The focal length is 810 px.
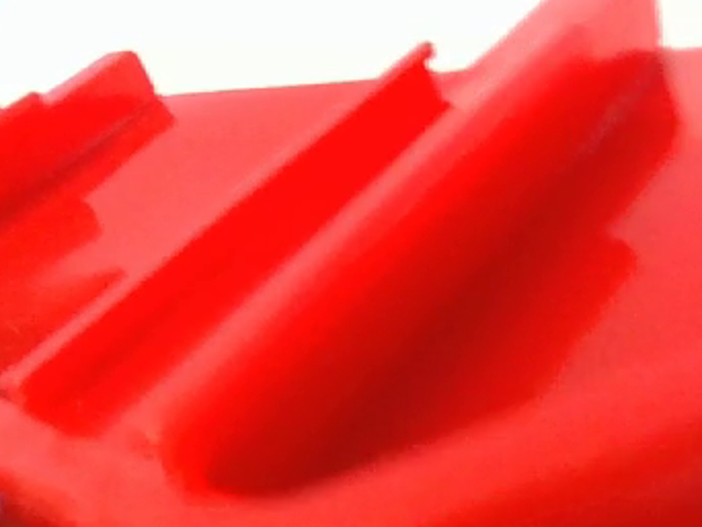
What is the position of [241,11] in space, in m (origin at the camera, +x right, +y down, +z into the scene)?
(-0.048, -0.109, 0.362)

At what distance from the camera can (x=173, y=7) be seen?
0.399 meters

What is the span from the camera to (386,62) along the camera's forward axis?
0.978 ft

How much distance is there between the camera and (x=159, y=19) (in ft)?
1.331

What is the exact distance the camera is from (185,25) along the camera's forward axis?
15.31 inches

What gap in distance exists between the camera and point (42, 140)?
148mm

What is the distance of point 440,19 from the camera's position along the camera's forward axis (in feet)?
0.938

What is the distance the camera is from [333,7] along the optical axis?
32.4 centimetres

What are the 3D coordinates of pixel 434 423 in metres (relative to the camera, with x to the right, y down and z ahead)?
(0.008, 0.015, 0.072)

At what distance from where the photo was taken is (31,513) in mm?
66

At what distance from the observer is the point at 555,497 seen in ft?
0.181
